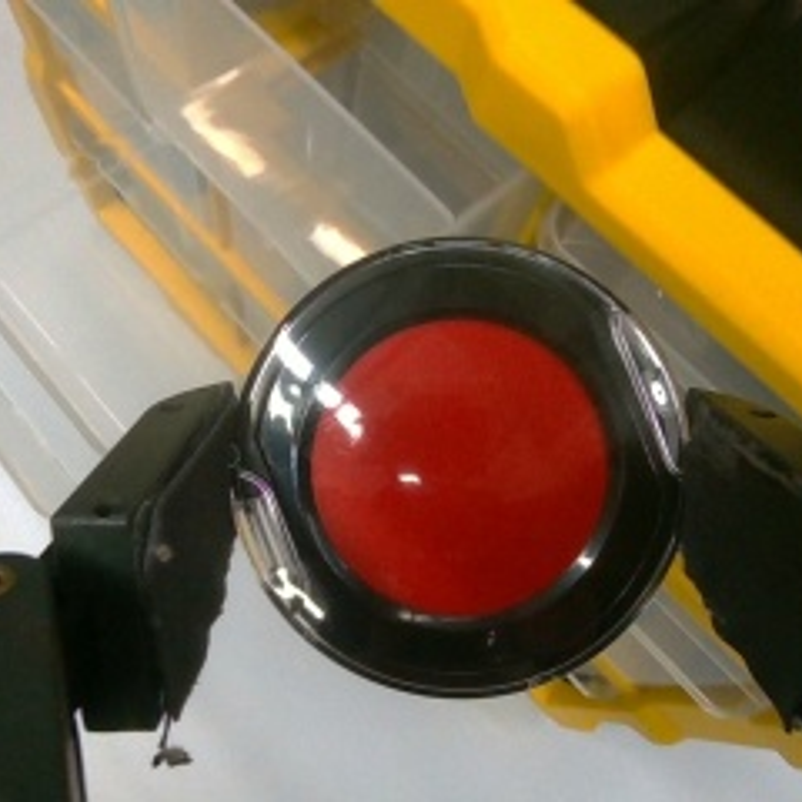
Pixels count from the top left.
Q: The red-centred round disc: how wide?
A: ~3.4 cm
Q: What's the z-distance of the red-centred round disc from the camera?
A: ~8.4 cm
